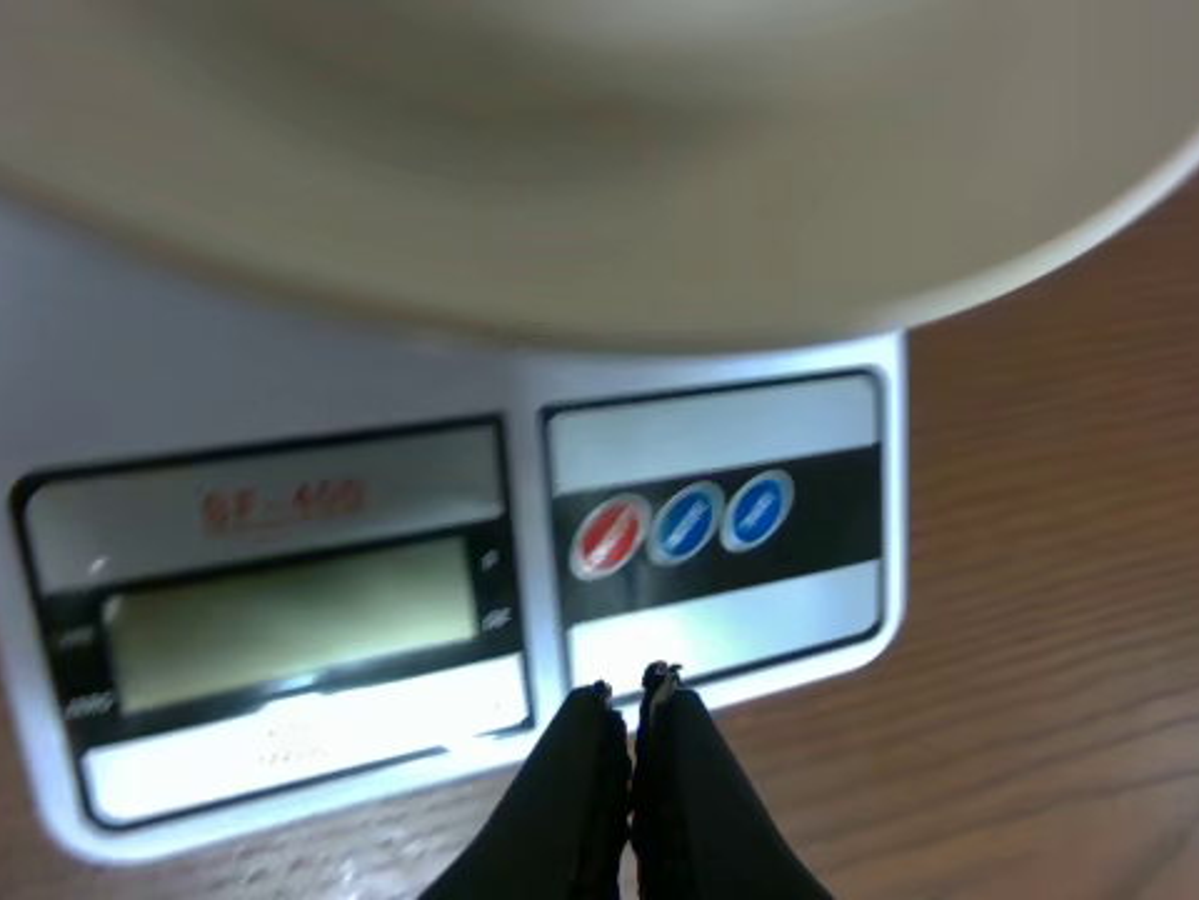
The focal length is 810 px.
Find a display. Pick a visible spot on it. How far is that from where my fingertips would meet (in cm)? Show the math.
Where the fingertips would meet: pixel (631, 739), depth ≈ 9.5 cm
Display: pixel (251, 628), depth ≈ 12.1 cm
Ahead = object depth − fingertip depth = 12.1 − 9.5 = 2.6 cm
Right of the fingertips ≈ -5.8 cm
Down from the fingertips ≈ -0.7 cm
Straight-line distance = √(ahead² + right² + down²) = √(2.6² + (-5.8)² + (-0.7)²) = 6.4 cm
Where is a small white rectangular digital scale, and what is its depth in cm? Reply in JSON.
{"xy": [340, 533], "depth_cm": 12.4}
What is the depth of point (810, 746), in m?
0.178
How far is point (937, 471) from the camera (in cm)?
18.8
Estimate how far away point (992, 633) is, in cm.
19.5
